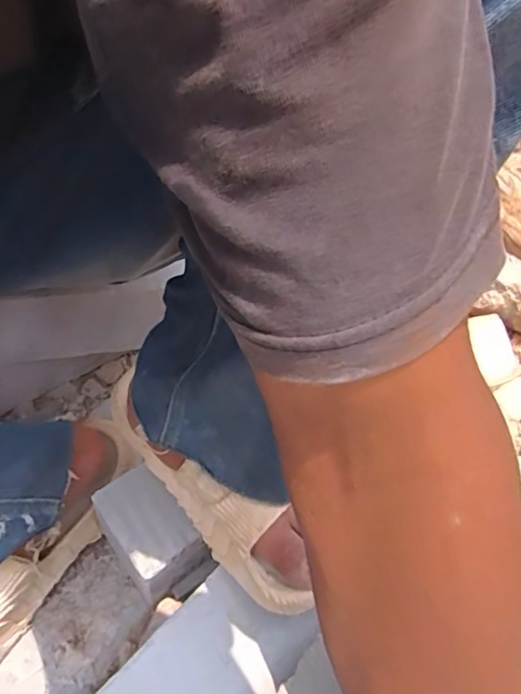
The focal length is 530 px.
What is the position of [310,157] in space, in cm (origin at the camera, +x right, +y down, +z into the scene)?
(1.1, -4.2, 11.7)

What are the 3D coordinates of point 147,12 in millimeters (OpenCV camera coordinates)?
(-23, -70, 111)

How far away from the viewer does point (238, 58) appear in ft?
0.35

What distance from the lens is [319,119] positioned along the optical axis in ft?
0.38

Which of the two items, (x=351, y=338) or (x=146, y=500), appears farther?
(x=146, y=500)

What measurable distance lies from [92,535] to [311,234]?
0.50 meters

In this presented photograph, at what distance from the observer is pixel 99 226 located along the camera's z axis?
339mm

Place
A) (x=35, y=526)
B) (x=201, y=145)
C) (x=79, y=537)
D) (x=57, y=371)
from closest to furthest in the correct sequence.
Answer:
(x=201, y=145) → (x=35, y=526) → (x=79, y=537) → (x=57, y=371)

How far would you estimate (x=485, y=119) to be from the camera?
0.14m

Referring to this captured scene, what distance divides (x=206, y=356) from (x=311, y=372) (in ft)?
0.67

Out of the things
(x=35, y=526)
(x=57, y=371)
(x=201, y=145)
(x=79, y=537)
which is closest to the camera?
(x=201, y=145)

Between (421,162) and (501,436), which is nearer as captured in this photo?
(421,162)

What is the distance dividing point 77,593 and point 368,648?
42.5cm

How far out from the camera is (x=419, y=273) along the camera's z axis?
132 mm

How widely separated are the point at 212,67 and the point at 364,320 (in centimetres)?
6.6

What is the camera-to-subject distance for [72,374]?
675 millimetres

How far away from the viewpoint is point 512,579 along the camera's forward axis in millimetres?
163

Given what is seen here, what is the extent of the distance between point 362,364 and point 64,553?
480 mm

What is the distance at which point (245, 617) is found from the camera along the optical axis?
40.1cm

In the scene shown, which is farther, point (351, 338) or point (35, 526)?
point (35, 526)

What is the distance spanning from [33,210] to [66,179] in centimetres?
3.5

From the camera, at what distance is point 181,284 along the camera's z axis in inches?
13.45

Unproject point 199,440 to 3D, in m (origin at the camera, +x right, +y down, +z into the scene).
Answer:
(-0.045, 0.068, 0.387)
